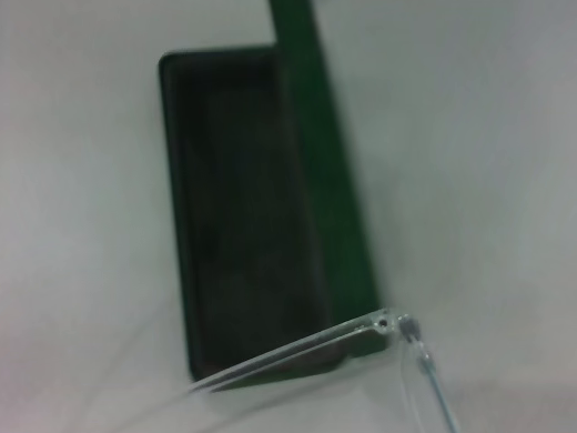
(1) closest to cam between the surface at 554,8 and the surface at 434,160?
(A) the surface at 434,160
(B) the surface at 554,8
Solution: (A) the surface at 434,160
(2) What's the z-distance of the surface at 568,86 from the camera?
(A) 38.5 cm
(B) 57.2 cm
(C) 85.0 cm
(D) 126.3 cm
Solution: (A) 38.5 cm
(3) what is distance of the surface at 266,281 to the camera
(A) 19.1 cm
(B) 31.1 cm
Solution: (B) 31.1 cm
(4) What is the direct line distance between the surface at 266,281 and the surface at 170,320?
(A) 2.5 cm
(B) 8.9 cm
(C) 1.3 cm
(D) 4.7 cm
Solution: (D) 4.7 cm
(5) How far does the camera sit from the surface at 295,371?
(A) 15.1 cm
(B) 29.6 cm
Solution: (B) 29.6 cm
